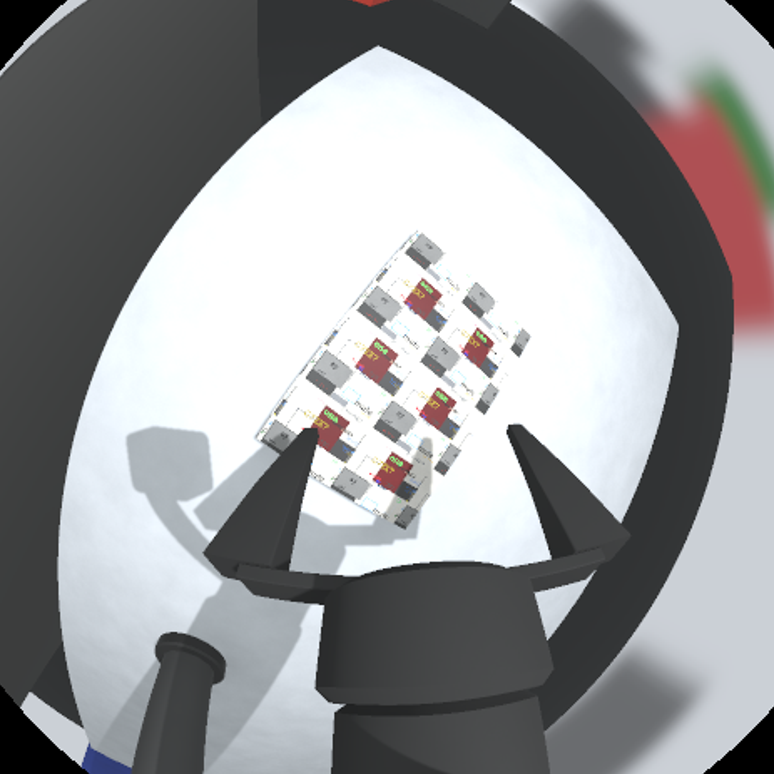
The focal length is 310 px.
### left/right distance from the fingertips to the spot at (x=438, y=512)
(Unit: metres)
right 0.03 m

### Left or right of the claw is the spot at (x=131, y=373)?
left

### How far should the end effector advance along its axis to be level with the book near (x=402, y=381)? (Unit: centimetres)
about 10 cm

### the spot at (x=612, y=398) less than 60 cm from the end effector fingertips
yep

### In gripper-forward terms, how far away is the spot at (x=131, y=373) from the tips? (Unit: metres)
about 0.05 m

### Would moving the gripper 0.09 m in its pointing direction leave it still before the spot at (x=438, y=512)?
nope

